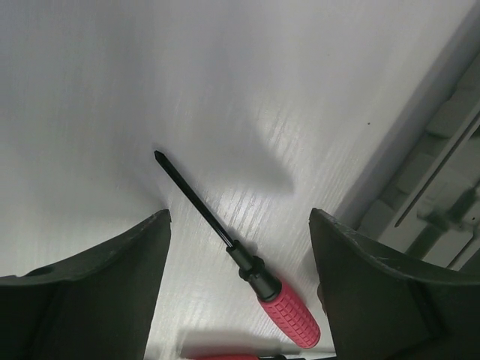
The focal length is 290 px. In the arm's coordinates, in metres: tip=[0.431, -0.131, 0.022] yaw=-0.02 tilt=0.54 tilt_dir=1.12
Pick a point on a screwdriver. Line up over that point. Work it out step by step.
Screwdriver: pixel (241, 256)
Where the gripper would land: (235, 209)
Error right in the image ≈ 0.002 m
Error up in the image ≈ -0.028 m
Image right, in the arm's axes = (cos(yaw), sin(yaw)) = (cos(-0.02), sin(-0.02)) = (1.000, -0.020)
Image up, in the arm's axes = (-sin(yaw), cos(yaw)) = (0.020, 1.000)
Move = error right · image right + error up · image up = 0.002 · (1.000, -0.020) + (-0.028) · (0.020, 1.000) = (0.001, -0.028) m
Goal = tip + move = (0.431, -0.131) + (0.001, -0.028) = (0.432, -0.159) m
Length of the move = √(0.001² + (-0.028)²) = 0.028 m
Lined up before moving (within 0.02 m)? 0.028 ≥ 0.02, so no
